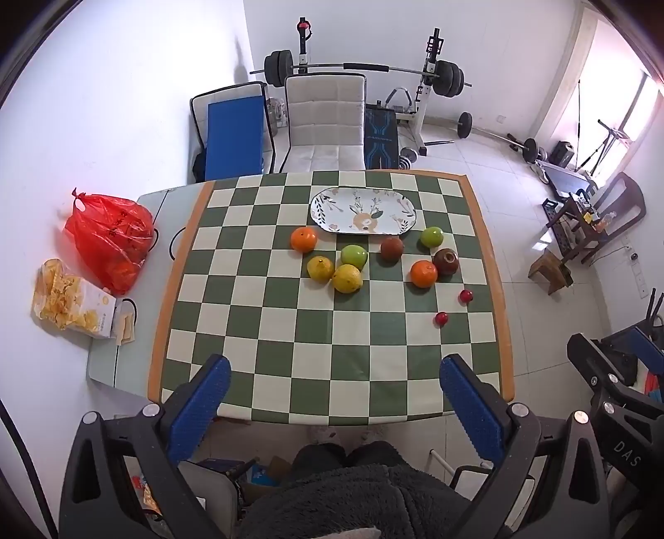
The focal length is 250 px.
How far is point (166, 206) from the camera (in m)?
0.69
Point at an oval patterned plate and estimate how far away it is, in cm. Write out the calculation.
Pixel: (363, 212)
Endpoints: (310, 208), (416, 214)
Span in the image = √((416 − 310)² + (214 − 208)²) = 106 px
Real span ≈ 27.8 cm
Depth = focal length × real span / span in the image = 250 × 27.8 / 106 = 65.6 cm
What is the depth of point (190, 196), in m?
0.70
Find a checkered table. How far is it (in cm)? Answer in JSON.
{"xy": [332, 332], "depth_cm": 52.3}
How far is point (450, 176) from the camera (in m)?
0.73
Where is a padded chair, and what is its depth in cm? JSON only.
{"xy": [326, 120], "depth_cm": 111.9}
